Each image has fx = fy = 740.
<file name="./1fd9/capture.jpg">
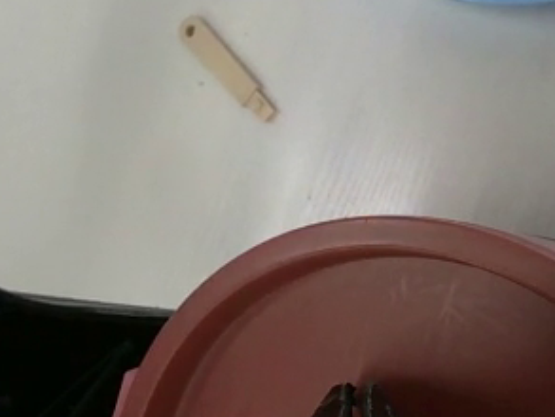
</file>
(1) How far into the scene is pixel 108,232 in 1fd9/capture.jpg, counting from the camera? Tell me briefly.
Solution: I'd estimate 41.4 cm.
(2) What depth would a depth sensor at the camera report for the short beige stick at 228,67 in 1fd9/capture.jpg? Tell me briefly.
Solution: Around 37.3 cm.
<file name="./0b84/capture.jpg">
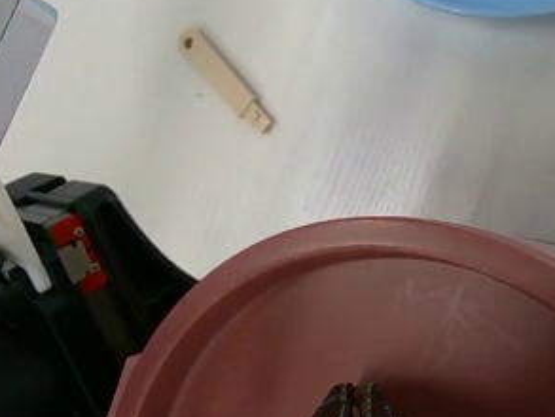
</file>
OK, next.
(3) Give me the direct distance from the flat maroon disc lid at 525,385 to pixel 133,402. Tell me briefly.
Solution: The distance is about 9.0 cm.
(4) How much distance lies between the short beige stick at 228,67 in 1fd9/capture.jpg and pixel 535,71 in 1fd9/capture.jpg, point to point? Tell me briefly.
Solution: Somewhere around 15.0 cm.
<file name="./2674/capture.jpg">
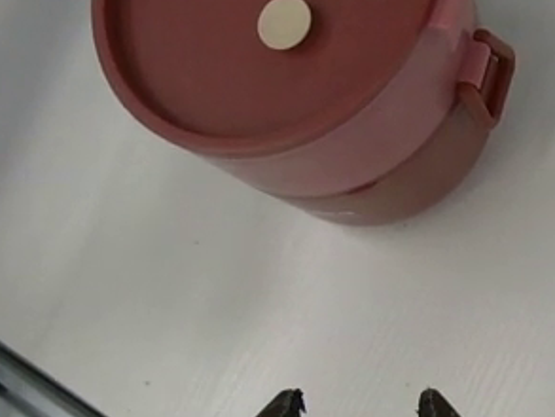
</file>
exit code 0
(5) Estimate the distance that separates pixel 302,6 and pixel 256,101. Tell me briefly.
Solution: Looks like 3.8 cm.
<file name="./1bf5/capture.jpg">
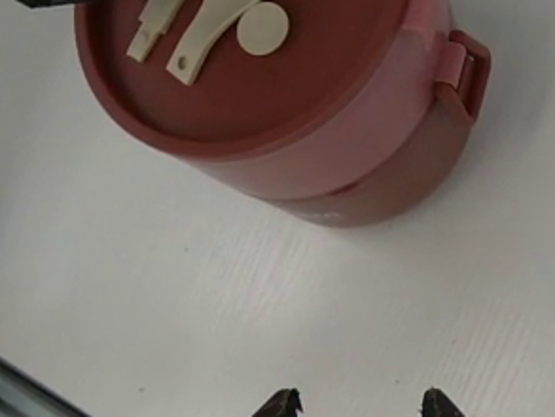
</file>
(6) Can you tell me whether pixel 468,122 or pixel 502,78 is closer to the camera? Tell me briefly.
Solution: Pixel 468,122 is the nearer one.
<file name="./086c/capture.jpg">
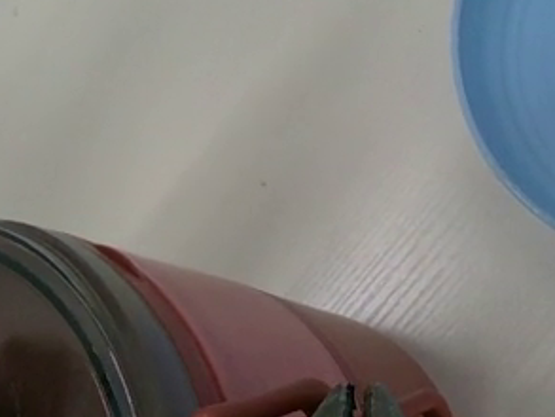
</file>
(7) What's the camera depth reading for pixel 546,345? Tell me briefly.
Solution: About 26.6 cm from the camera.
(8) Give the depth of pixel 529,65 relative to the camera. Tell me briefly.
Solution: About 29.3 cm.
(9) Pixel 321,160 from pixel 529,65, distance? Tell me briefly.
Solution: Around 10.0 cm, point to point.
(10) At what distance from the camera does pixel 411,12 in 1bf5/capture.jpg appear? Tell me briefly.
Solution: That's 27.4 cm.
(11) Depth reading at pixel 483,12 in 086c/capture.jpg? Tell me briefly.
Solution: Depth: 30.0 cm.
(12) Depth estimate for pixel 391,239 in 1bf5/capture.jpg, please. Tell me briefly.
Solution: I'd estimate 42.6 cm.
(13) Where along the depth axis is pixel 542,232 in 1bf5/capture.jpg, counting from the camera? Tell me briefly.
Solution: Approximately 39.0 cm.
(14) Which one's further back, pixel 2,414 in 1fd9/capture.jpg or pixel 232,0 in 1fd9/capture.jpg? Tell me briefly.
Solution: The more distant is pixel 232,0 in 1fd9/capture.jpg.
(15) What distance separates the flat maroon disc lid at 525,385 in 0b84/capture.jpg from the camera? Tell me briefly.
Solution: 12.6 cm or so.
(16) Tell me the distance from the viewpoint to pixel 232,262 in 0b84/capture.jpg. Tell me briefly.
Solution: Depth: 15.5 cm.
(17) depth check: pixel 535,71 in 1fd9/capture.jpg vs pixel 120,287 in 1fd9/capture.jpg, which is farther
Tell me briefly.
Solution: Pixel 120,287 in 1fd9/capture.jpg, it's more distant.
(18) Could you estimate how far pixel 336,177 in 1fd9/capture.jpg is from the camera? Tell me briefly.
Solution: Roughly 33.8 cm from the viewpoint.
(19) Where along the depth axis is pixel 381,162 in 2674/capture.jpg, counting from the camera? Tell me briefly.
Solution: 31.1 cm from the camera.
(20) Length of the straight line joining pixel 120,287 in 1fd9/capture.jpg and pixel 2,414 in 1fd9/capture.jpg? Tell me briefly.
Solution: I'd say 21.4 cm.
